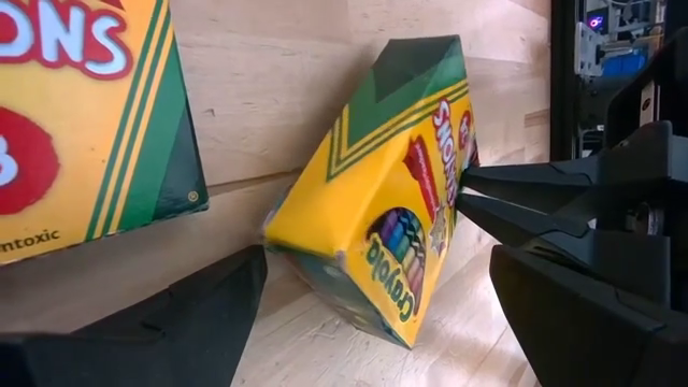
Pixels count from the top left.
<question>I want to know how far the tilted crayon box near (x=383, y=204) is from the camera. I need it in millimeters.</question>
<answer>From the lens, the tilted crayon box near (x=383, y=204) is about 100 millimeters away.</answer>
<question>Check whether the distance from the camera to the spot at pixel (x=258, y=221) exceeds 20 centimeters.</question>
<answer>No</answer>
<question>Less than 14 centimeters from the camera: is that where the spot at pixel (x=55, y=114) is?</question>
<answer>Yes</answer>
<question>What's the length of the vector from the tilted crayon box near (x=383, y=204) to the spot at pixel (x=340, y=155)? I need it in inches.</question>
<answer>The straight-line distance between the tilted crayon box near (x=383, y=204) and the spot at pixel (x=340, y=155) is 0.8 inches.</answer>
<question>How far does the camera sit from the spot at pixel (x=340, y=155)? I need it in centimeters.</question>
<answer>The distance from the camera to the spot at pixel (x=340, y=155) is 10.3 centimeters.</answer>
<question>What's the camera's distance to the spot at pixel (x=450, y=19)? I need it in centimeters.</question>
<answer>Relative to the camera, the spot at pixel (x=450, y=19) sits at a depth of 18.6 centimeters.</answer>
